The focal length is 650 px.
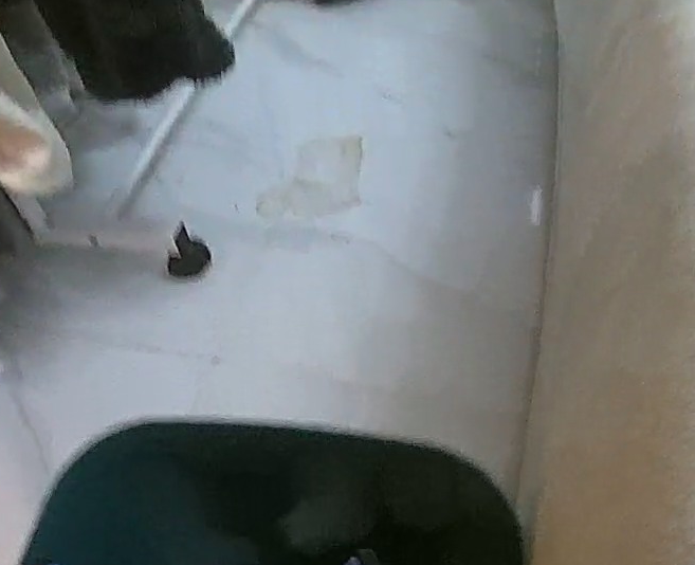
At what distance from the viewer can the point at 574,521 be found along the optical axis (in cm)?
19.3

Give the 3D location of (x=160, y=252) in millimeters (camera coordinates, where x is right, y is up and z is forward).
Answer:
(-223, 39, 763)

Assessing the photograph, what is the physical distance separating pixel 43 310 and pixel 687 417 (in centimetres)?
73.9

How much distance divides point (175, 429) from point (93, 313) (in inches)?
19.02

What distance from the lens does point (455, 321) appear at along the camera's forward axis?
0.653 metres

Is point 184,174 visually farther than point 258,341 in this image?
Yes

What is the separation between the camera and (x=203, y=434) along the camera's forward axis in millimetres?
284

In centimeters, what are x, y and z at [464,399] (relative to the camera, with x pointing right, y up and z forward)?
(11.2, -10.5, 59.6)

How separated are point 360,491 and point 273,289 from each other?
42.2 centimetres

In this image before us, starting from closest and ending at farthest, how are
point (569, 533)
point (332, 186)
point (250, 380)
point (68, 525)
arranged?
point (569, 533), point (68, 525), point (250, 380), point (332, 186)

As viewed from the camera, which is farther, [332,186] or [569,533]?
[332,186]

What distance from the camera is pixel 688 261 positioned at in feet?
0.586

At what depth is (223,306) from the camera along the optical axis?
0.699m

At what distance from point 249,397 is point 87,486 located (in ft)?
1.122

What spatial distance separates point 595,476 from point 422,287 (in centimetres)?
49.6

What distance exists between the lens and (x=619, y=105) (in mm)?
310

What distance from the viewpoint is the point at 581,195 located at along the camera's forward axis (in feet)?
1.254

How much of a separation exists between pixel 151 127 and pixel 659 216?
0.811 m

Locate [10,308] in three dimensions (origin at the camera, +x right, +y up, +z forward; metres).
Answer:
(-0.422, -0.023, 0.742)

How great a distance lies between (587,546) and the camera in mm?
173

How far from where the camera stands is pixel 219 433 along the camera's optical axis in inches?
11.09

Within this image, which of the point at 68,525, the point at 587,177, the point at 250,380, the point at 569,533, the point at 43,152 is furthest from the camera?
the point at 250,380

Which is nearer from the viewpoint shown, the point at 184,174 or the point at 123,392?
the point at 123,392
